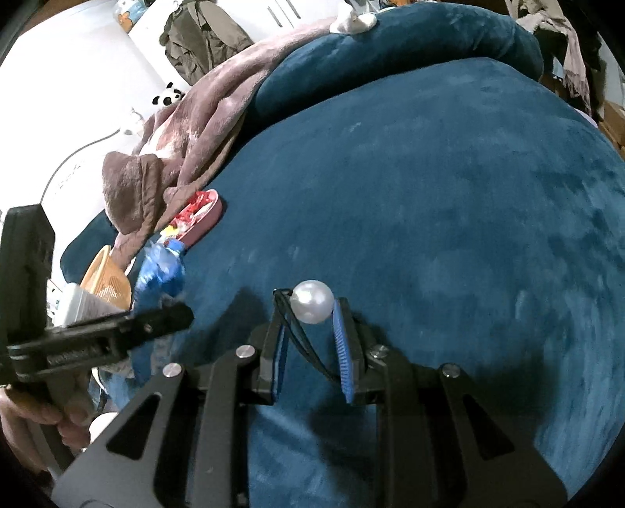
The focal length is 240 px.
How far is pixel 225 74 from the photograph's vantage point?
1.693 ft

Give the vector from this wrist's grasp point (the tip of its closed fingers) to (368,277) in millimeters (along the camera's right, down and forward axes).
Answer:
(43, -15, 44)

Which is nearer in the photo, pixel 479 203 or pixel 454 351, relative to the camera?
pixel 454 351

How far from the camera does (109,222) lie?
85.1 cm

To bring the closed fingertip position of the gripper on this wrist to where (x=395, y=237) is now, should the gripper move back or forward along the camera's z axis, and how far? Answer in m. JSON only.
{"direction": "forward", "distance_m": 0.054}

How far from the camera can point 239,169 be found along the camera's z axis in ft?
1.633

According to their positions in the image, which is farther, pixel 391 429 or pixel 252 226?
pixel 252 226

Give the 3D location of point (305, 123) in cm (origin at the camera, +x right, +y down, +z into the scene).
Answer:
(-0.7, -27.7, 48.1)

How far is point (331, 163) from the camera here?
0.312 m

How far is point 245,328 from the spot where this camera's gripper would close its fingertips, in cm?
10.0

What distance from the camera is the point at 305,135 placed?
43.2 centimetres

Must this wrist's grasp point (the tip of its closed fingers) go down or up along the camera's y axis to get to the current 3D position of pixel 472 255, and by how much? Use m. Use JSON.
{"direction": "up", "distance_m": 0.032}

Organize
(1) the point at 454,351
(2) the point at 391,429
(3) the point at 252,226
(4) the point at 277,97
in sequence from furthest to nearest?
(4) the point at 277,97
(3) the point at 252,226
(1) the point at 454,351
(2) the point at 391,429

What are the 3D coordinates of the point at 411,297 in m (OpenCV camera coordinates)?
(0.068, 0.032, 0.146)

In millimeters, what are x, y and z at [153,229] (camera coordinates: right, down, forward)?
(-437, -54, 571)

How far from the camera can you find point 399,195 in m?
0.211

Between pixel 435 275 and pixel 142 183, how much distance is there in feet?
2.251

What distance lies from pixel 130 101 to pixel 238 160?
5.289ft

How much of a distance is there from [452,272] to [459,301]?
0.88 inches

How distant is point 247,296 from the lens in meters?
0.228

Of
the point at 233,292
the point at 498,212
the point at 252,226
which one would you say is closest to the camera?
the point at 498,212

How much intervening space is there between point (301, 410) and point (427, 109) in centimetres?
40.1

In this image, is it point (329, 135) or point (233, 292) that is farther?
point (329, 135)

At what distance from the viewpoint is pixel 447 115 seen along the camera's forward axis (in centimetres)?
25.7

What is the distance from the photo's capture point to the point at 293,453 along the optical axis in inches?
4.40

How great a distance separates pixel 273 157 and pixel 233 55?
1.452 m

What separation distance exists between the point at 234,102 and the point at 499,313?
684 millimetres
